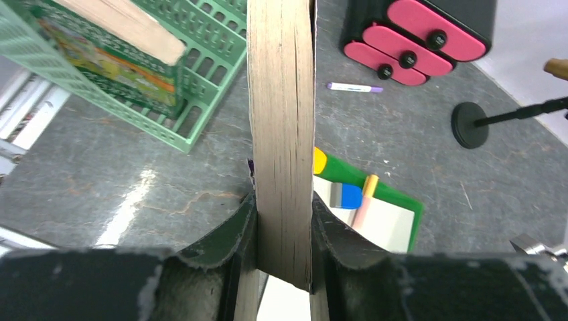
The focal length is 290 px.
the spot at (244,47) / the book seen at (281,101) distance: 13 in
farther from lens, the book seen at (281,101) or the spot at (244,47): the spot at (244,47)
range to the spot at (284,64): 4 in
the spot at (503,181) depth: 27 in
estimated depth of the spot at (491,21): 18 in
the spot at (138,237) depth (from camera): 16 in
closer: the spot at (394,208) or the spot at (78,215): the spot at (78,215)
